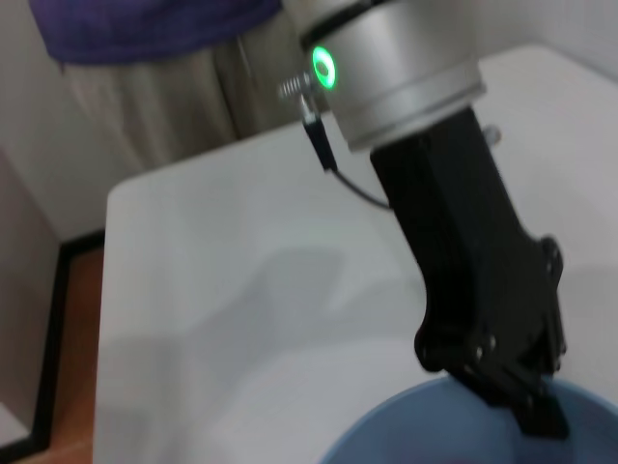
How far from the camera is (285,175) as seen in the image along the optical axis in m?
0.639

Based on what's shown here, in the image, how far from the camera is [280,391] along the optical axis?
41.2 cm

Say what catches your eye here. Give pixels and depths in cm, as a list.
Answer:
- bowl (435, 429): 32.5 cm

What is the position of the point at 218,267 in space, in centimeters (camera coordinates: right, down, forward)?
(-8.9, 3.1, 53.9)

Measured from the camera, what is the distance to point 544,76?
68.1cm

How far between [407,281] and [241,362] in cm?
14.4

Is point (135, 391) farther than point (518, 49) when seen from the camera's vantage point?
No

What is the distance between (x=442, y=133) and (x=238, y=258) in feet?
1.053

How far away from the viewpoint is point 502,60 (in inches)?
28.91

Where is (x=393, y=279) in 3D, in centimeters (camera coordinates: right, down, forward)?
(6.3, 3.8, 47.2)

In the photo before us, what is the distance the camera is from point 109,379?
0.462 meters

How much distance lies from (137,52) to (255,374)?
0.494 m

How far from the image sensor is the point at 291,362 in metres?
0.429

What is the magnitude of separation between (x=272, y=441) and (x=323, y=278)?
15.1 cm

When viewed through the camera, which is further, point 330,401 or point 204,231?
point 204,231

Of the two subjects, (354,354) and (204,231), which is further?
(204,231)

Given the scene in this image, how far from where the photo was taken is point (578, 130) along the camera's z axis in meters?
0.579

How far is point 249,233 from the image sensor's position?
1.865 ft
